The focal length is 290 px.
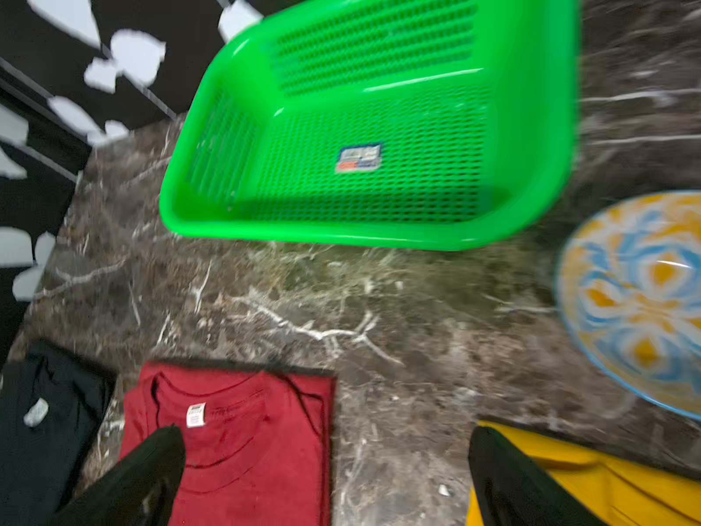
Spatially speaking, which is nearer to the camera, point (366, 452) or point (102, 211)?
point (366, 452)

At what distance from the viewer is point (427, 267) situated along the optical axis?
29.2cm

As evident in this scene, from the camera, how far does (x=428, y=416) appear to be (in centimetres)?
24.9

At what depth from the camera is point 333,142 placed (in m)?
0.385

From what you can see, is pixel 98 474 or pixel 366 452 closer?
pixel 366 452

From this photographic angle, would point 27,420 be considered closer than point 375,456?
No

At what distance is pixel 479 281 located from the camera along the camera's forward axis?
0.891 ft

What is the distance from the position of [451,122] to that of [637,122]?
0.484 feet

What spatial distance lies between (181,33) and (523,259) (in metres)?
0.538

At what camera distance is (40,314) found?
0.522m

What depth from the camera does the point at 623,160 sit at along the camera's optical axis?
267 millimetres

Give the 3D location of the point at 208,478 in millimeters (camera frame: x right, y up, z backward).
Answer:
(-143, -202, -279)

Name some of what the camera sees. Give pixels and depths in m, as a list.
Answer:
- patterned blue-and-yellow bowl (656,310): 0.219 m
- basket (361,232): 0.222 m

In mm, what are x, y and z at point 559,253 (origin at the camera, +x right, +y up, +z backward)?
(168, 7, -258)

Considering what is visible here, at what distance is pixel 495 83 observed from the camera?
0.330 metres

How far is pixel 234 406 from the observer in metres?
0.296

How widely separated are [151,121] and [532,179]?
0.693 m

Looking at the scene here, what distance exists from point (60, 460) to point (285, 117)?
1.770 feet
